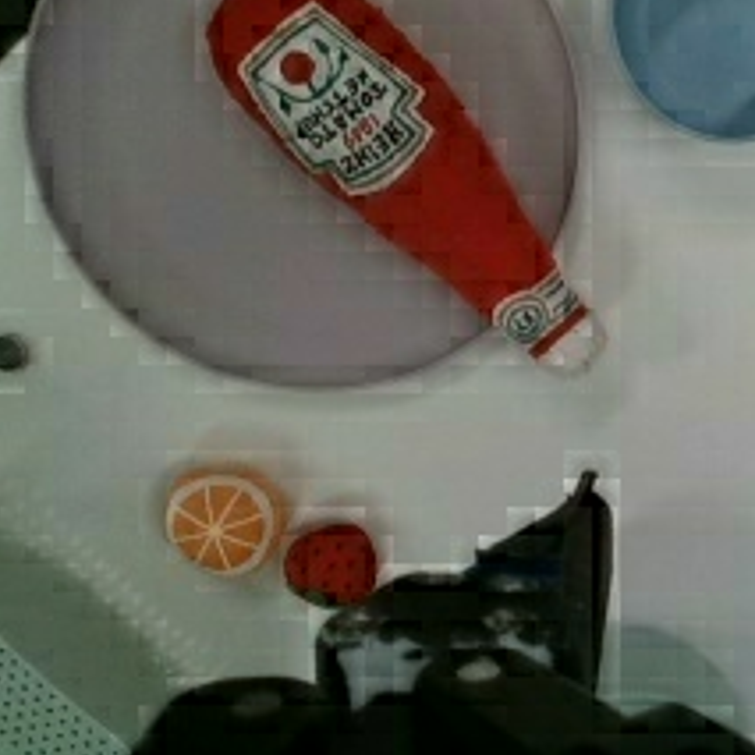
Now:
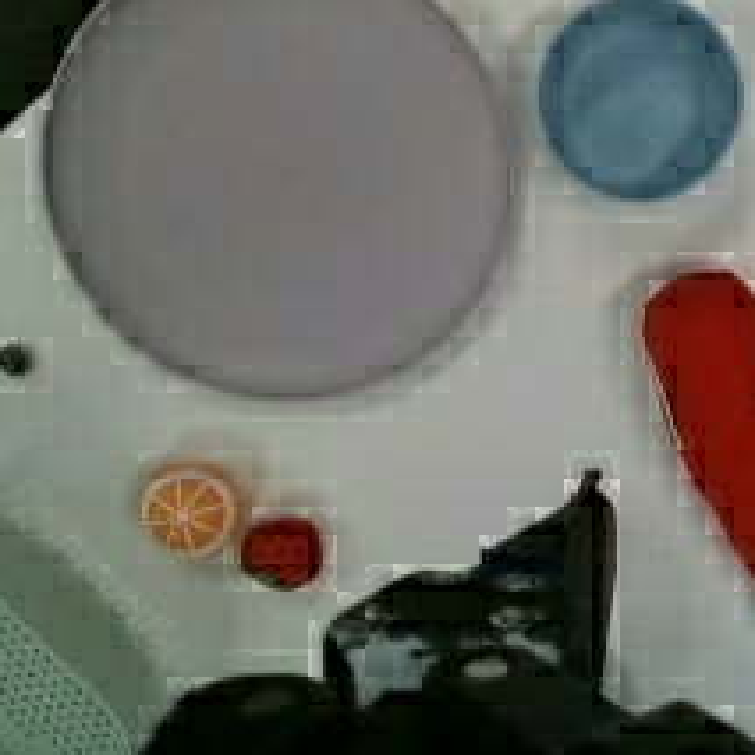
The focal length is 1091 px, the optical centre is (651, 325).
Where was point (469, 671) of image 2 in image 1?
on the gripper
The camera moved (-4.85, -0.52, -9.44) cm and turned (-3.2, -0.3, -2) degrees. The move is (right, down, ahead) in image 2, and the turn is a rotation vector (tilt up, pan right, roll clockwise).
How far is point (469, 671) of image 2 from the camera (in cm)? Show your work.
Same point in image 1: it moves with the camera, so can't triangulate
Depth ~ 10.1 cm
